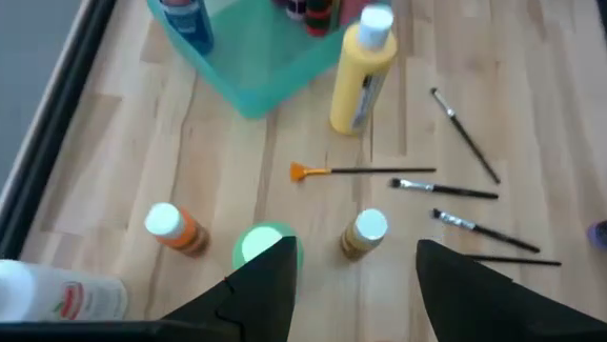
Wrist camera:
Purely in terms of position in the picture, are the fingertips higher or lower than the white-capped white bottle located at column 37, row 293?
higher

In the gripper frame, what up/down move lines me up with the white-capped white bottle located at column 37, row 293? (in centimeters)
8.1 centimeters down

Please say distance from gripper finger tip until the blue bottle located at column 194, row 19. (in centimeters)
approximately 39.8 centimeters

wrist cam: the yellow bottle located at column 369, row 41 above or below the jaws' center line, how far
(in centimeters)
7.8 centimeters up

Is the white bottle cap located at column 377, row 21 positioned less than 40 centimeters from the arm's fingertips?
yes

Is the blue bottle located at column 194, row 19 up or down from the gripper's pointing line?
up

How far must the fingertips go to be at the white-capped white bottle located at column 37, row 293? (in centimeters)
approximately 23.2 centimeters

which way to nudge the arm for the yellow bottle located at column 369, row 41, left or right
right

